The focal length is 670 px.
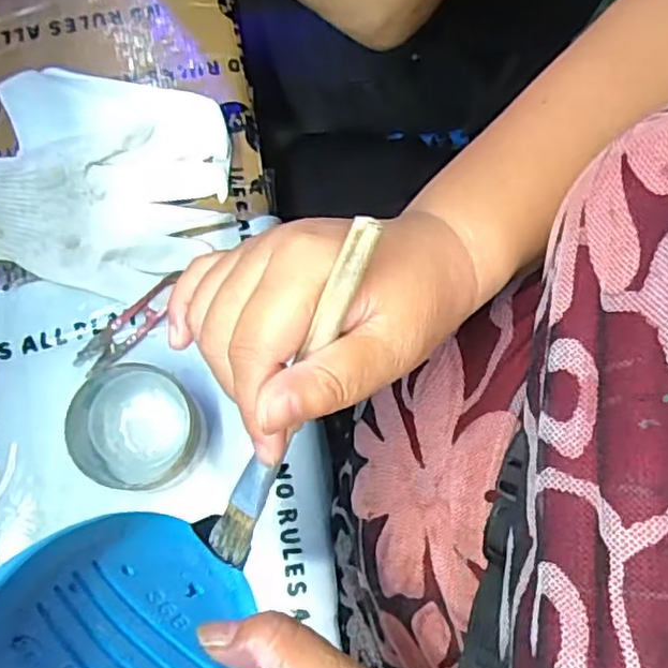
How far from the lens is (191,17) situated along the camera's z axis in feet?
1.898

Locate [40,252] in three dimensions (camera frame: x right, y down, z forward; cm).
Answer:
(-21.9, -6.0, 50.6)

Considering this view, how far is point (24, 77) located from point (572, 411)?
48.5 cm

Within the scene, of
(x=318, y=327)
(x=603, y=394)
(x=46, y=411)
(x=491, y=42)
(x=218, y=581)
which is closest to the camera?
(x=603, y=394)

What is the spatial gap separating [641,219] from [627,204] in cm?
1.1

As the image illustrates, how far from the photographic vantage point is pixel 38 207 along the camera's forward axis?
1.688ft

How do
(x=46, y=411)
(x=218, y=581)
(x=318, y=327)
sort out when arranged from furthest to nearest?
(x=46, y=411), (x=218, y=581), (x=318, y=327)

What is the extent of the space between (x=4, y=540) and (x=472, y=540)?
13.18 inches

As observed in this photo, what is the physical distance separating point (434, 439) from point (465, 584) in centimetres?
6.8

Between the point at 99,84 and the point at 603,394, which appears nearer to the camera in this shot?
the point at 603,394

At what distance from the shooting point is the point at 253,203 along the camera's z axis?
0.533m

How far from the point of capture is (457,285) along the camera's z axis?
0.267 m

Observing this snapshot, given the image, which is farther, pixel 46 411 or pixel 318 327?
pixel 46 411

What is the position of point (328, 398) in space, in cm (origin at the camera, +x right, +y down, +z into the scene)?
(-0.2, 2.2, 22.7)

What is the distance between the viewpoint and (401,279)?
247 millimetres

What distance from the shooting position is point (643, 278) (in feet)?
0.679

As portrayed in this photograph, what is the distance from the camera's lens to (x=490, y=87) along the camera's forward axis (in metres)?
0.734

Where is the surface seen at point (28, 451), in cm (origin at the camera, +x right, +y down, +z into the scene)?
(-21.7, 8.4, 47.6)

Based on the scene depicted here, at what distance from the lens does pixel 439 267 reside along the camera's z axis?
258 millimetres

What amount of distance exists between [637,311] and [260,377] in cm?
12.4

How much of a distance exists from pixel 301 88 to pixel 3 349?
0.401 metres

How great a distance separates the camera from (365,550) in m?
0.358

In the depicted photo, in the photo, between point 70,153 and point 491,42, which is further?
point 491,42
